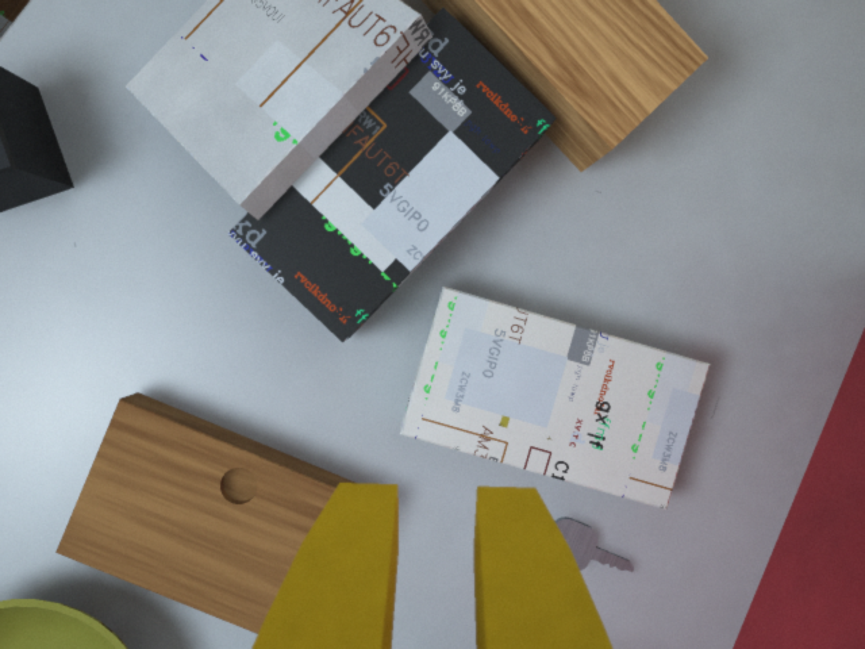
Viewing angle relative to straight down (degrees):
3
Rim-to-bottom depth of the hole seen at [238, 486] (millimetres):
5
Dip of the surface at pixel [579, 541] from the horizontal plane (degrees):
0
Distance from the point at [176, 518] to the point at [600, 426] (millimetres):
173
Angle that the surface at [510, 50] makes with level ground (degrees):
89
